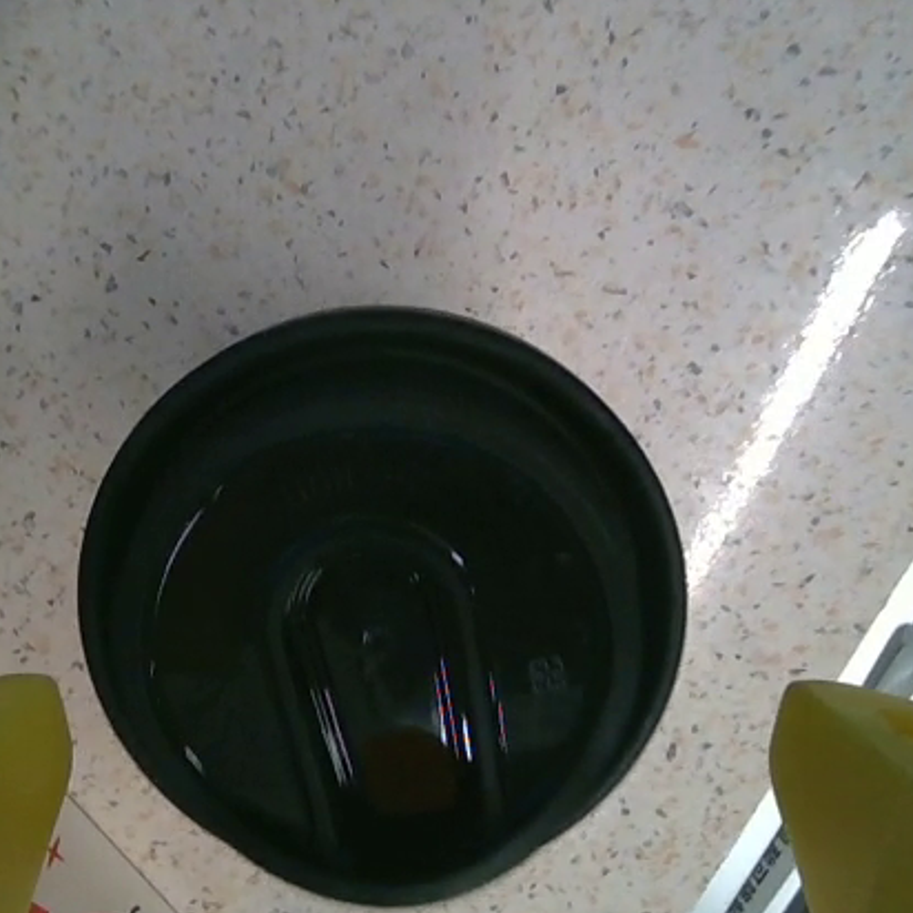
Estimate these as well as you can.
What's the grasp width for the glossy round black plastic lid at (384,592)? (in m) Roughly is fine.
About 0.08 meters, judging by the image.
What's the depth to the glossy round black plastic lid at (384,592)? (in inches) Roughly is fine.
I'd estimate 5 inches.
